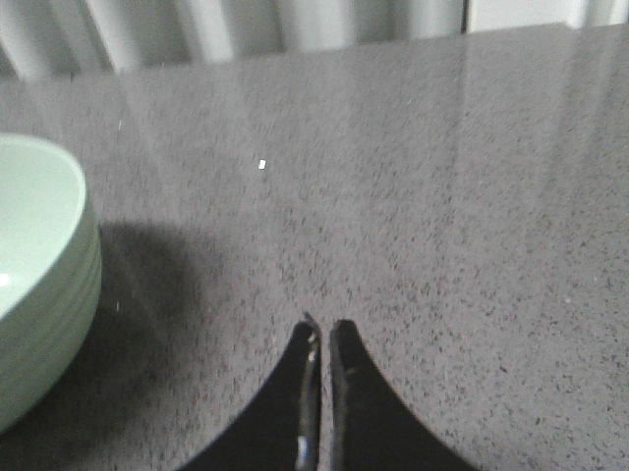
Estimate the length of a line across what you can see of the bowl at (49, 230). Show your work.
True size ~ 13.1 cm
Edge pixels: (50, 142), (50, 387)
Apparent size = 387 - 142 = 245 px
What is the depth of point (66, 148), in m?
0.466
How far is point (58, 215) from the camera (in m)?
0.286
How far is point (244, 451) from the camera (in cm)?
6.6
